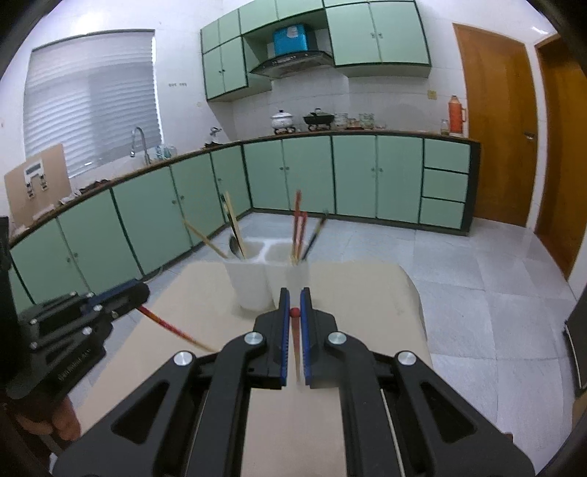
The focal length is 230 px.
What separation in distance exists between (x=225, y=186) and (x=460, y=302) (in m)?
2.03

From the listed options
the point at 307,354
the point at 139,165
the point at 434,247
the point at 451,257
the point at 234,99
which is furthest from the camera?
the point at 234,99

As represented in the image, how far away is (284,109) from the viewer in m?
2.20

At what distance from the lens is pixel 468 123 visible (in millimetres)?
1387

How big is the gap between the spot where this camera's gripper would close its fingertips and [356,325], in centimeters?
27.7

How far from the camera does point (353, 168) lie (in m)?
1.69

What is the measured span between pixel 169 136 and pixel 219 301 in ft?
6.94

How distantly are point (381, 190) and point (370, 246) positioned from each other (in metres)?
0.49

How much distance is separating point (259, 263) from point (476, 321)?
1.11 metres

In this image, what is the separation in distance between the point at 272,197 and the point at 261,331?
218.2 centimetres

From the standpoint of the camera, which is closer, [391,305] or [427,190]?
[391,305]

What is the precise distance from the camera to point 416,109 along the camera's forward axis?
1.59 metres

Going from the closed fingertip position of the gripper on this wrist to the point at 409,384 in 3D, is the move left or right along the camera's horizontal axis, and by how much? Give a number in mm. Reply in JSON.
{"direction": "right", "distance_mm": 36}

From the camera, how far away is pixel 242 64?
1.70 meters

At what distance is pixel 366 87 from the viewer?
1.71 meters

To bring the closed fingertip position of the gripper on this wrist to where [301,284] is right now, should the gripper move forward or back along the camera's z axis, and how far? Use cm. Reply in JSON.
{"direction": "forward", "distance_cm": 24.4}

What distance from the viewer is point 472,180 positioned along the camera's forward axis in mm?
1234

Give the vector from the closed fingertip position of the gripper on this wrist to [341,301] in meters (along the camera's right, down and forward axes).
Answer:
(0.089, 0.082, 0.290)

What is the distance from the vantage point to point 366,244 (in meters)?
1.55

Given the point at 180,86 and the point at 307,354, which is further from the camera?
the point at 180,86

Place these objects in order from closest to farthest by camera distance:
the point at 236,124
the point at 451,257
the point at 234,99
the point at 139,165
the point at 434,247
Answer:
the point at 451,257, the point at 434,247, the point at 139,165, the point at 234,99, the point at 236,124

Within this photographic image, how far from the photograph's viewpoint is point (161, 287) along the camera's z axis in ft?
4.35

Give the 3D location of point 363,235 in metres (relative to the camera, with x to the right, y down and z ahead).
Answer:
(0.530, -0.038, 1.686)

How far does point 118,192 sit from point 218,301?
1.25 m

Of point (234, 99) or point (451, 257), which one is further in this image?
point (234, 99)

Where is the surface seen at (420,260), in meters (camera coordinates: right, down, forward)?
(0.821, 0.131, 1.299)

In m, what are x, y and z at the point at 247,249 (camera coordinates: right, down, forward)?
(-0.089, 0.018, 0.424)
